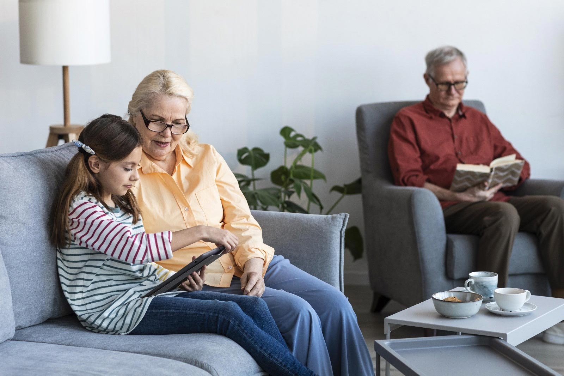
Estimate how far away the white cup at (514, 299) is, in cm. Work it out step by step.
Edge pixels: (494, 296), (530, 296)
Physical span ~ 8.6 cm
Span in the image = 530 - 494 = 36 px
Focal length ~ 1630 px
Depth = focal length * physical span / span in the image = 1630 * 8.6 / 36 = 389.4 cm
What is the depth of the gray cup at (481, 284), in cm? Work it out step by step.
Edge pixels: (464, 285), (497, 285)
Physical span ~ 8.1 cm
Span in the image = 497 - 464 = 33 px
Depth = focal length * physical span / span in the image = 1630 * 8.1 / 33 = 400.1 cm
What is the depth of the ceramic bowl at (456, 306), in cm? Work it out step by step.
Edge pixels: (431, 298), (482, 298)
Physical span ~ 12.1 cm
Span in the image = 482 - 431 = 51 px
Depth = focal length * physical span / span in the image = 1630 * 12.1 / 51 = 386.7 cm
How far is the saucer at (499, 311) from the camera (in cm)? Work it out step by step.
Edge pixels: (485, 306), (536, 308)
Physical span ~ 12.4 cm
Span in the image = sqrt((536 - 485)**2 + (308 - 306)**2) = 51 px
Depth = focal length * physical span / span in the image = 1630 * 12.4 / 51 = 396.3 cm
